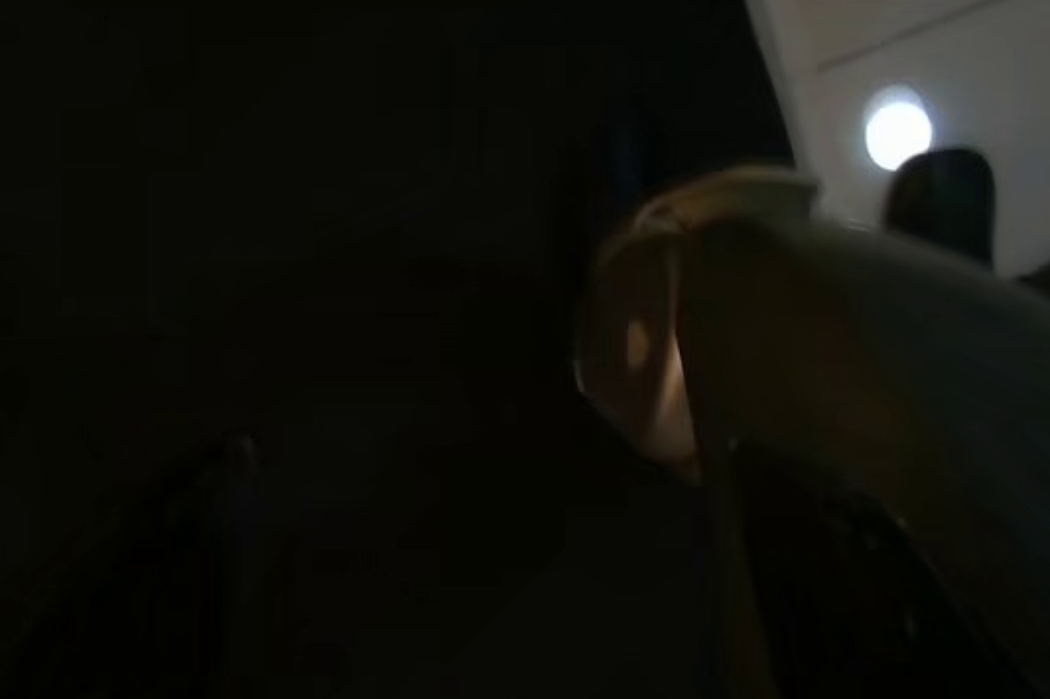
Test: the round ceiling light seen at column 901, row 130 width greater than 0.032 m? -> yep
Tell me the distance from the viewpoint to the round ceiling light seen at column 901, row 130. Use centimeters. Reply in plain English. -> The distance between the lens and the round ceiling light seen at column 901, row 130 is 58.2 cm.
